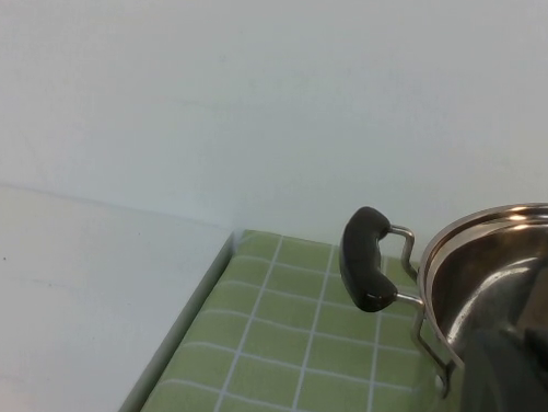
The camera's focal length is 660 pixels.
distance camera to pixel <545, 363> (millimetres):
98
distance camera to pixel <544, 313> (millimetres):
461
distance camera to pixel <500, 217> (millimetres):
440
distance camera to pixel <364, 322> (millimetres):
570
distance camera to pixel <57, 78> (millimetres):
653
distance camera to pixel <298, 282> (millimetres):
619
